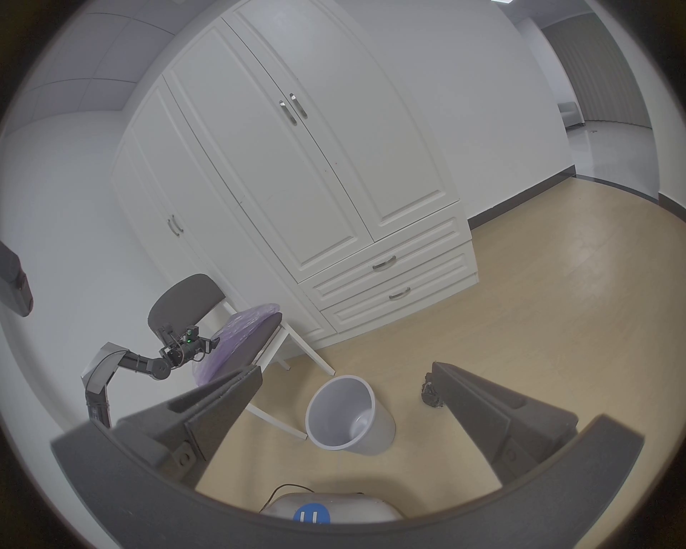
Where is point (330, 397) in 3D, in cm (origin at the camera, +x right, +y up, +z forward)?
(-4.2, -40.9, 55.1)

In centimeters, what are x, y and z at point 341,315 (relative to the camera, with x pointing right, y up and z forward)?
(-0.8, -20.6, 94.0)

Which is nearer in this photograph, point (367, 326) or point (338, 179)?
point (338, 179)

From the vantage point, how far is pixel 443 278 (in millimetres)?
806

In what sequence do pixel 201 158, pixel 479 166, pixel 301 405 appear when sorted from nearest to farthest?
pixel 201 158
pixel 301 405
pixel 479 166

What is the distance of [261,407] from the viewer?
89.4 cm

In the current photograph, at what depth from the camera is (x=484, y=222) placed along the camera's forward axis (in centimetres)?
118.0

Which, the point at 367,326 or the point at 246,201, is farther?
the point at 367,326

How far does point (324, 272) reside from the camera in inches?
32.28

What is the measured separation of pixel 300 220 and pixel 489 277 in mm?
952

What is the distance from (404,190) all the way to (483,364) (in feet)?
2.290

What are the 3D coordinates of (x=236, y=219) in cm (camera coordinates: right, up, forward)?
(-46.2, 24.2, 71.7)

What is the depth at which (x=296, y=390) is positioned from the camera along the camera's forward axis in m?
0.892

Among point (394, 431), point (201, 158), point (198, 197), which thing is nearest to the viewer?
point (394, 431)

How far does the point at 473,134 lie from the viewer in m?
0.905

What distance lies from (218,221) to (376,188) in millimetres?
694

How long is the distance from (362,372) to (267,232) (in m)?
0.756

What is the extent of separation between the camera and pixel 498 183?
1038mm

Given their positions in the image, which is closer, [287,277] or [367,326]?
[287,277]

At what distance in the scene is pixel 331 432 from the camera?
1.642 ft

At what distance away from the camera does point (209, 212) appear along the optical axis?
0.702 metres

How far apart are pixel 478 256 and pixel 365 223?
774 mm

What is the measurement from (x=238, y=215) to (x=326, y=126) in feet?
1.639
